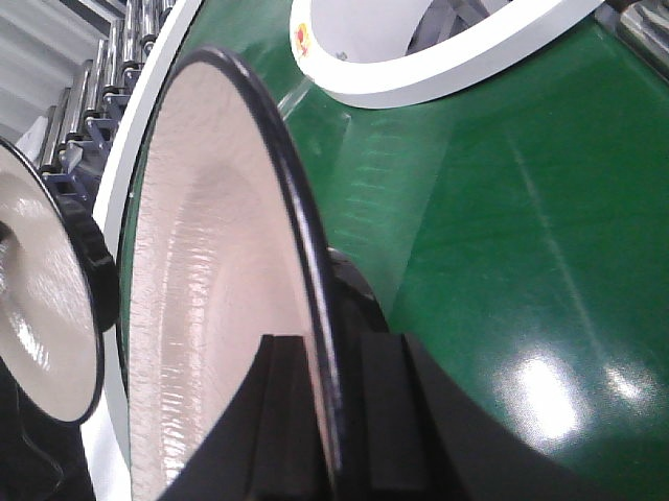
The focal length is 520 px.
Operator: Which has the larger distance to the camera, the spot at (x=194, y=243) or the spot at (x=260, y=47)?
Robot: The spot at (x=260, y=47)
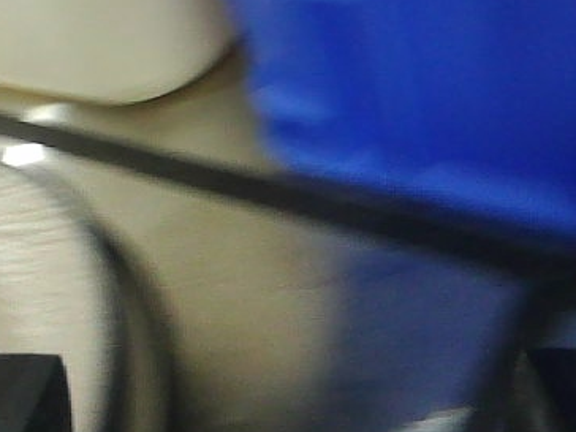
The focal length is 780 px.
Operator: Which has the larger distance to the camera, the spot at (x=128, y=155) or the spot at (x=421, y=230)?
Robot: The spot at (x=128, y=155)
